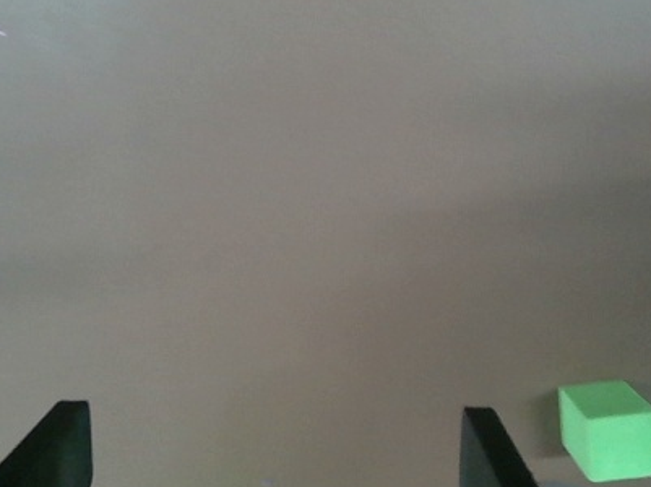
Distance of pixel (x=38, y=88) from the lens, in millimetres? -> Roughly 487mm from the viewpoint.
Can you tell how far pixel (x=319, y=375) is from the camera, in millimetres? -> Around 574mm.
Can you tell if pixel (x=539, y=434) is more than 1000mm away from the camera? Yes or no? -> no
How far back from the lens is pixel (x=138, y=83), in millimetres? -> Around 488mm.
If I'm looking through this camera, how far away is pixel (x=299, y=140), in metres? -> Approximately 0.506m.
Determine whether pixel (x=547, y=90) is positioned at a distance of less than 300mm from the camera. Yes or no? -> no
